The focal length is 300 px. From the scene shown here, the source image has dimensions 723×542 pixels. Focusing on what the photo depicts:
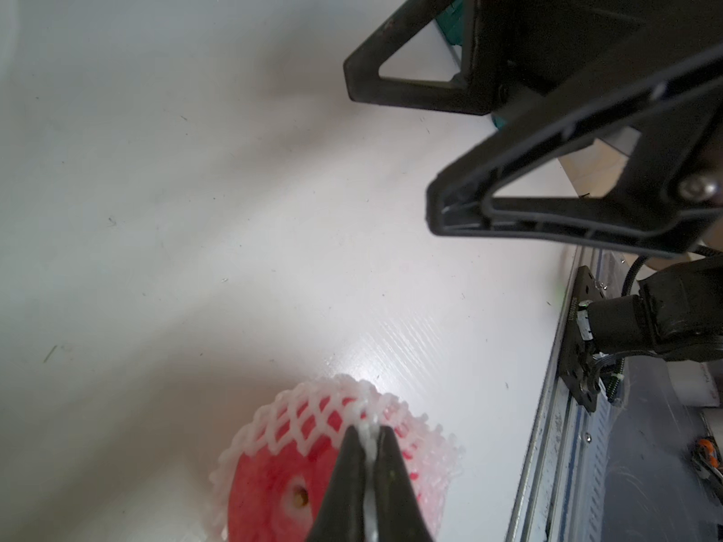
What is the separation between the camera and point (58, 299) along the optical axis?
0.123m

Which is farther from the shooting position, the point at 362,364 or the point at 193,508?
the point at 362,364

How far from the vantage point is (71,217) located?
131mm

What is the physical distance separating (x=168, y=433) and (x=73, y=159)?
4.72 inches

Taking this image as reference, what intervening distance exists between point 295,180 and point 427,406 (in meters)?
0.174

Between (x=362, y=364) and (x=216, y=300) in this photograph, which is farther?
(x=362, y=364)

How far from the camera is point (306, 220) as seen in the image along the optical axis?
197 millimetres

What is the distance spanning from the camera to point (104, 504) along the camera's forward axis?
117 millimetres

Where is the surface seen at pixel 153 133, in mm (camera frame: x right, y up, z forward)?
(-106, 66, 158)

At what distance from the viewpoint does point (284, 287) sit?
17.8cm

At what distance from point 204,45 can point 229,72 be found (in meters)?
0.019

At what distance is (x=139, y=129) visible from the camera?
155 mm

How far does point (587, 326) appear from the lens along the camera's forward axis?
369mm

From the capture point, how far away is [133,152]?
151mm

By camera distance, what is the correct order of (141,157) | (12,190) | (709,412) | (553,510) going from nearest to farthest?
(12,190) → (141,157) → (553,510) → (709,412)

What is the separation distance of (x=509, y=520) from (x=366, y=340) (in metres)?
0.187

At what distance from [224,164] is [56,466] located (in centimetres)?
14.2

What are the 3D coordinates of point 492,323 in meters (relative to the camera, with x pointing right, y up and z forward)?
(0.126, -0.047, 0.288)

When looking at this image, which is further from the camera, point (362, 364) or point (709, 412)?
point (709, 412)

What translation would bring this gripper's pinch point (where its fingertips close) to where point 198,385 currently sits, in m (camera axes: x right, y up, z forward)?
(-0.078, 0.000, 0.047)

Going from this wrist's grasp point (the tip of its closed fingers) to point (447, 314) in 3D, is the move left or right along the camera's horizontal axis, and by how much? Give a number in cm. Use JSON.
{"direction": "right", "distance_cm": 6.9}

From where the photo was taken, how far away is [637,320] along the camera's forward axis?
34.2cm

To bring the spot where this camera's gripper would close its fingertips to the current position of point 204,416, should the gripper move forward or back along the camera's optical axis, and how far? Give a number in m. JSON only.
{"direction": "forward", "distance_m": 0.046}

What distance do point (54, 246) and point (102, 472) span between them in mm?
86

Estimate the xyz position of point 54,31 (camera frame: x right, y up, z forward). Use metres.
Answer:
(-0.143, 0.105, 0.145)

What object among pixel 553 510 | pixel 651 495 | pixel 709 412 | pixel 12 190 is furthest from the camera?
pixel 709 412

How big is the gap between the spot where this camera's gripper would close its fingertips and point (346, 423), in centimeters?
1.4
